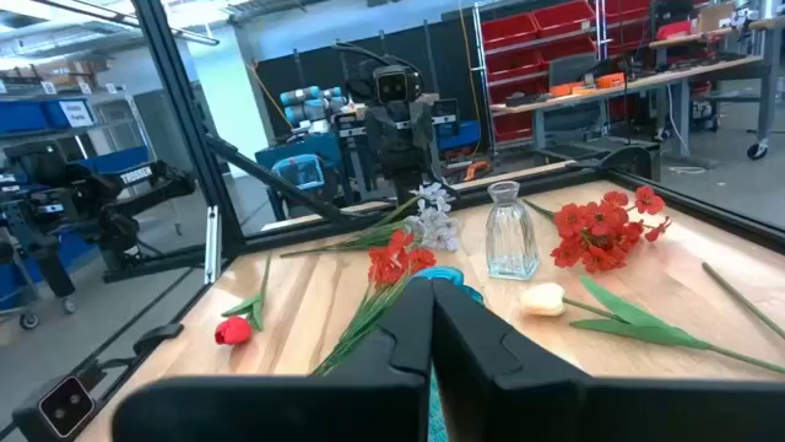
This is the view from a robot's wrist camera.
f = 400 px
Horizontally in the photo, is the path from the red flower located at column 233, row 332 to the broad green leaf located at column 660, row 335 to the right or to the left? Answer: Right
Would the fingertips stop short of the red flower with the gripper advancing 100 millimetres? Answer: Yes
